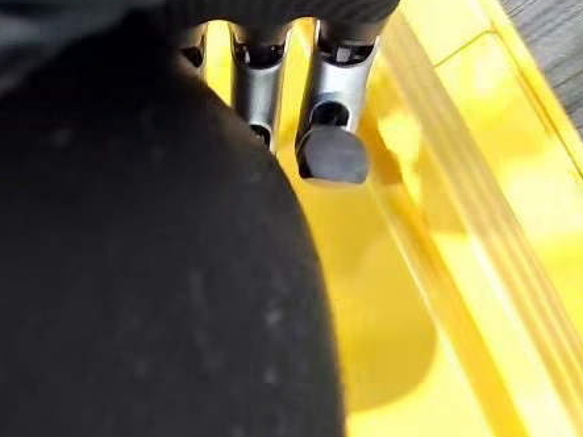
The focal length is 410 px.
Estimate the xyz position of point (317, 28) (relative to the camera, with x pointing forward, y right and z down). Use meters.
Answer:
(0.101, 0.006, -0.045)

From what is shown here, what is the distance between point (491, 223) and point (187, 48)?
0.11m

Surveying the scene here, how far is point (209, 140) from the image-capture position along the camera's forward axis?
0.06m

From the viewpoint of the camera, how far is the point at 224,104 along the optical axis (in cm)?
6.8

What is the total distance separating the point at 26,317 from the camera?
3.6cm

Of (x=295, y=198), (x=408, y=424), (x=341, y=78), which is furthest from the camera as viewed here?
(x=408, y=424)

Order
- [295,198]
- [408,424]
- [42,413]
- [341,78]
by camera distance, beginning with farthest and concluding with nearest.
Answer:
[408,424], [341,78], [295,198], [42,413]

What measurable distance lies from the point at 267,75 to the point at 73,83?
71 millimetres

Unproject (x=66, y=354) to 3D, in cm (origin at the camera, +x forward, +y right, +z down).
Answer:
(3.6, -2.1, 1.3)

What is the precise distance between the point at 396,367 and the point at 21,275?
13.0 cm

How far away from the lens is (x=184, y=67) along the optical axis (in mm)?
64

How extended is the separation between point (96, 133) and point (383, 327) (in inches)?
4.75

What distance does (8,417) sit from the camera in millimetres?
32

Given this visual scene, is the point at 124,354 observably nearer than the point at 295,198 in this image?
Yes

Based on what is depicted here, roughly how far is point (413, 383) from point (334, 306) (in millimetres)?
34

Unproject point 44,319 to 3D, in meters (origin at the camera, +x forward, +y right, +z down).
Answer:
(0.036, -0.023, 0.010)

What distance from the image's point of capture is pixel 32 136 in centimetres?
4.4

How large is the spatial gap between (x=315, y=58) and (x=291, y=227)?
0.06m

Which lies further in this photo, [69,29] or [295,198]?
[295,198]

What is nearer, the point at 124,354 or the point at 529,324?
the point at 124,354

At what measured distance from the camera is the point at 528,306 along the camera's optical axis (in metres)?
0.14

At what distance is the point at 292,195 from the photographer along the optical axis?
67 mm

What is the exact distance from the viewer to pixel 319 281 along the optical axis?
0.06 m
